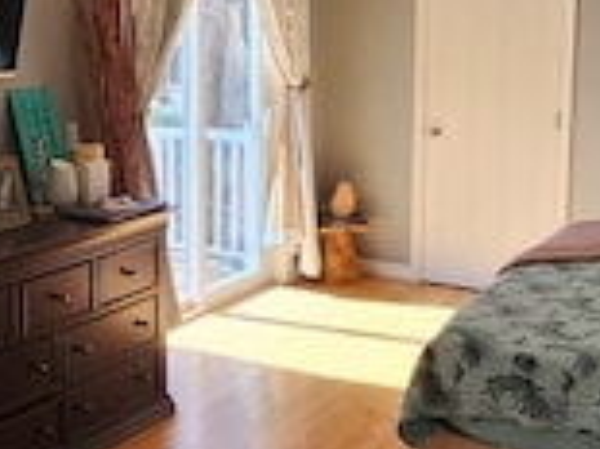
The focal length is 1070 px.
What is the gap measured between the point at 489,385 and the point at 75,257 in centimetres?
135

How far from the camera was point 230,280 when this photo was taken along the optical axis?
17.3ft

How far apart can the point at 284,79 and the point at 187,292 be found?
1.17 m

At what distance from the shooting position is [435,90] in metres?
5.55

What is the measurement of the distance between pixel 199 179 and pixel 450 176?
4.66ft

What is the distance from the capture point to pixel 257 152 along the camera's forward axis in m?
5.33

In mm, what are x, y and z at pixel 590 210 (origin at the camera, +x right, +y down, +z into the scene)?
(1348, -76, 5299)

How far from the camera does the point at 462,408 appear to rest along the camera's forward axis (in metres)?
2.72

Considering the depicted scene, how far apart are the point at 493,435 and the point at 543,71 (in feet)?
9.60

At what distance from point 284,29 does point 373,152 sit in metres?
0.93

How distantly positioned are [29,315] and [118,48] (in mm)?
1262

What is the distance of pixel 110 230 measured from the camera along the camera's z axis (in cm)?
345

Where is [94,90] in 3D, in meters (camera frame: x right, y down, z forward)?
(-0.79, -0.51, 4.00)

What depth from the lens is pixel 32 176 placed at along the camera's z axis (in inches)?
145

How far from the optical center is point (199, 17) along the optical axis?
481 cm

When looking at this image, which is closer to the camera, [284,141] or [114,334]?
[114,334]

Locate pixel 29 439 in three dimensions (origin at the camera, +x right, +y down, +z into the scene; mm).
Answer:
(-827, 643, 3205)

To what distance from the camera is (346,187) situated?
18.7ft

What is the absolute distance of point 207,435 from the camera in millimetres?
3672
